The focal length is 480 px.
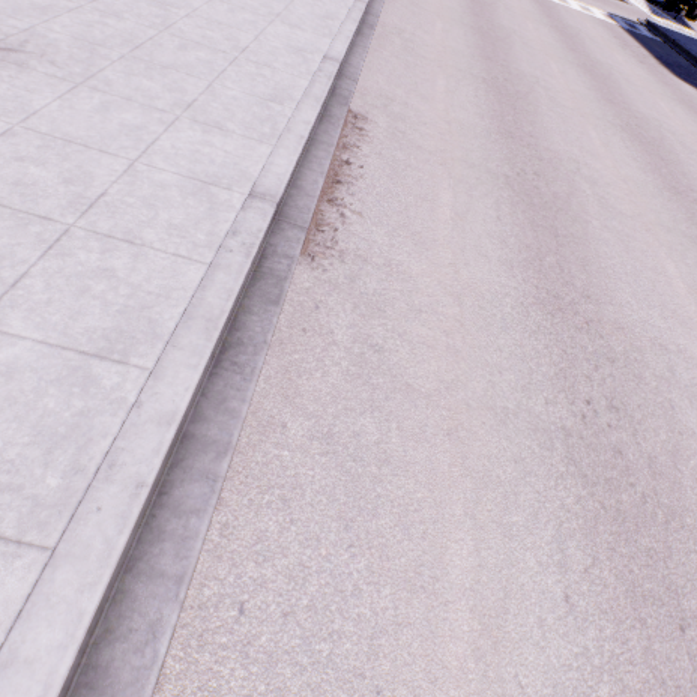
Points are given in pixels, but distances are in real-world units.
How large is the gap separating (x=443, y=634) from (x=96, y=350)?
3.06m

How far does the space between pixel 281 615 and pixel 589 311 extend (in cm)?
495

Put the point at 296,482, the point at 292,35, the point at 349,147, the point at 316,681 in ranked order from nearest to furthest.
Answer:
1. the point at 316,681
2. the point at 296,482
3. the point at 349,147
4. the point at 292,35

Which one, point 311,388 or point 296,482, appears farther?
point 311,388

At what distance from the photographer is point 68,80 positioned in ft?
18.9

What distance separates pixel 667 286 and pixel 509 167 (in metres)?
3.19

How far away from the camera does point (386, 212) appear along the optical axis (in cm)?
622

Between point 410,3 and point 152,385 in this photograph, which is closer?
point 152,385

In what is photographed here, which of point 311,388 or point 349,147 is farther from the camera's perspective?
point 349,147

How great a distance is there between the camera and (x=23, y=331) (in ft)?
11.6

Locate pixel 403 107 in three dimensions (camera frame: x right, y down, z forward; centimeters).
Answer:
(104, -459, 866)

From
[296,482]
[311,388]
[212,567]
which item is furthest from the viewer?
[311,388]

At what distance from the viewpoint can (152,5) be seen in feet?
26.3

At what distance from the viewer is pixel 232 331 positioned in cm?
425

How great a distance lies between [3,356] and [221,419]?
1521mm

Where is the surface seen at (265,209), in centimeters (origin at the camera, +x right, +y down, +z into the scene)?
(-90, -152, 510)

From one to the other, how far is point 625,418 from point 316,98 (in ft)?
20.3

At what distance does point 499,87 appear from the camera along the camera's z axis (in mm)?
10987

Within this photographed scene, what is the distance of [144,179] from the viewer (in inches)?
194

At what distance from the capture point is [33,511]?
2859 millimetres

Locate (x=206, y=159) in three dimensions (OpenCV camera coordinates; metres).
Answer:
(-1.65, -2.22, 5.45)

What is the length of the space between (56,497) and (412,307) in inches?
139

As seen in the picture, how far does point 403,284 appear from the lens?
5368 millimetres
